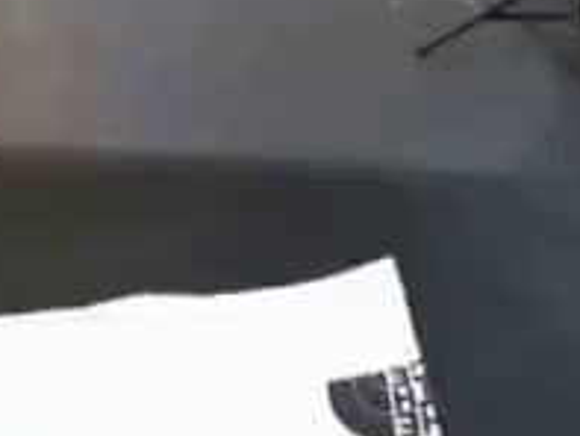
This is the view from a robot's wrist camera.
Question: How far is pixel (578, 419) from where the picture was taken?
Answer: 24.1 cm

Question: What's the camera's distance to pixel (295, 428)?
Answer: 24.3 cm

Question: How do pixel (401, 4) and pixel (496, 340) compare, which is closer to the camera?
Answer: pixel (496, 340)

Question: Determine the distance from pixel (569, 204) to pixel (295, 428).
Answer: 13.2 cm

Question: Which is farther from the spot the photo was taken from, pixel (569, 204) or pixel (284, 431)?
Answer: pixel (569, 204)

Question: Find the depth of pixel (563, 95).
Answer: 204.7 cm

